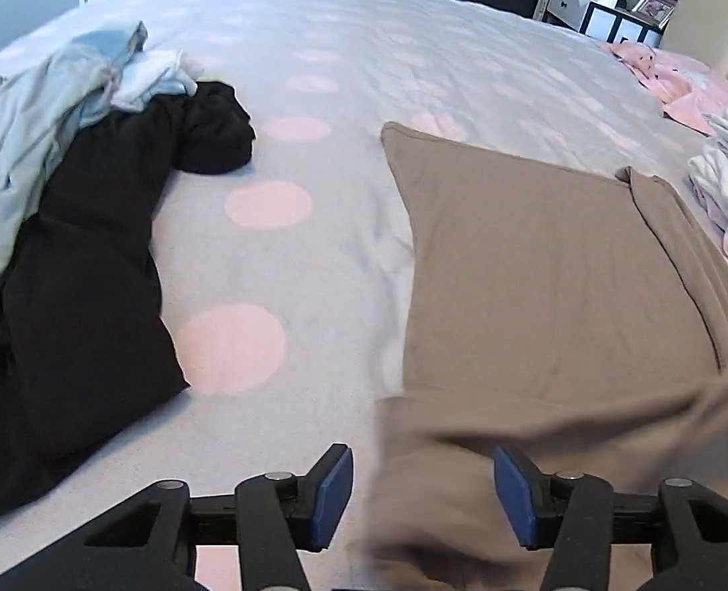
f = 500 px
Q: hey which is further back, the surface at (317, 187) or the surface at (198, 524)
A: surface at (317, 187)
Q: I want to know how far the surface at (161, 102) is from the camera. (Unit: cm) Digits only.
A: 41.8
Q: Who's closer to the camera, the surface at (184, 125) or the surface at (711, 452)?
A: surface at (711, 452)
Q: Along the viewing direction, how far away is the surface at (368, 403) in cm? Digits only.
A: 28.9
